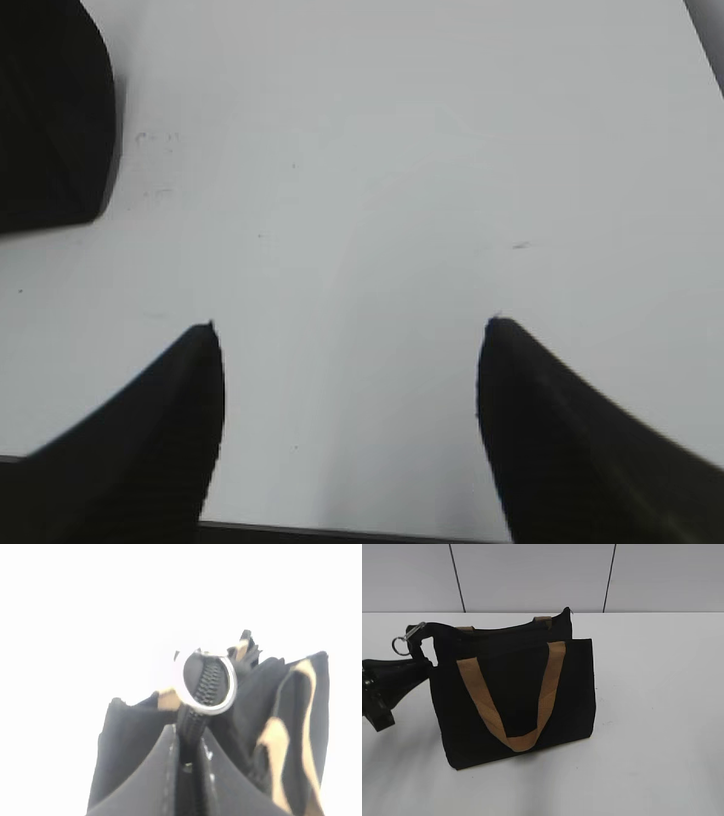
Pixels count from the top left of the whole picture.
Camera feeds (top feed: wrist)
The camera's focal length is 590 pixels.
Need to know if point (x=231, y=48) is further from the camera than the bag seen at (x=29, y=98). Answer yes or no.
yes

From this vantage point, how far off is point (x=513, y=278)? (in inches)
14.5 inches

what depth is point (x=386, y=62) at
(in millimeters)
470 millimeters

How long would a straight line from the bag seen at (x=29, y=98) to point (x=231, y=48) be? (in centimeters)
19.3 centimeters

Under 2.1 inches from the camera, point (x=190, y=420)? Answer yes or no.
no

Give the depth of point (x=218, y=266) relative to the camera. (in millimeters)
373 millimeters

